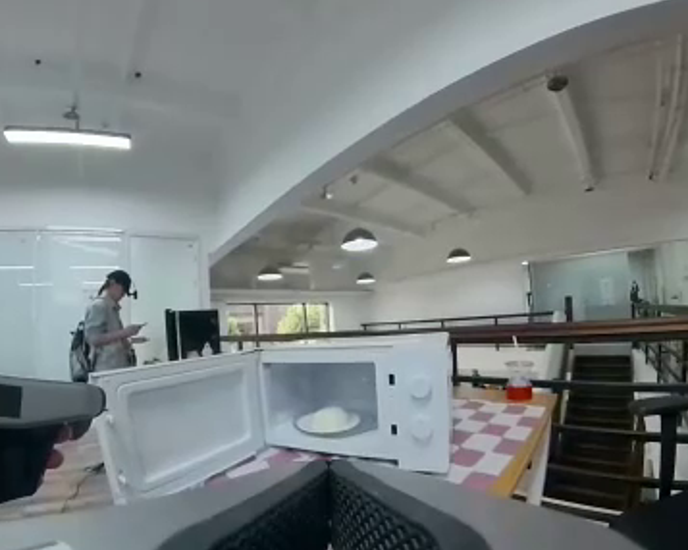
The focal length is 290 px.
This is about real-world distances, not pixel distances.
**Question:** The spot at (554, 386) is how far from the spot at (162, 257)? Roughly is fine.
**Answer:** 14 ft

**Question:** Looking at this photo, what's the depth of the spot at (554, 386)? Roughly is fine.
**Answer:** 3 ft

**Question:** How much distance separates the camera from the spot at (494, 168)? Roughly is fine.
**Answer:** 16 ft

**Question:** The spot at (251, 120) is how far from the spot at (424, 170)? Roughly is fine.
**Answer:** 10 ft

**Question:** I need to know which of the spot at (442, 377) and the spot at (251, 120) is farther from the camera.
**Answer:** the spot at (251, 120)

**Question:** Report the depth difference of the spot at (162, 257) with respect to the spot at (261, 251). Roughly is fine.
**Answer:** -7 ft

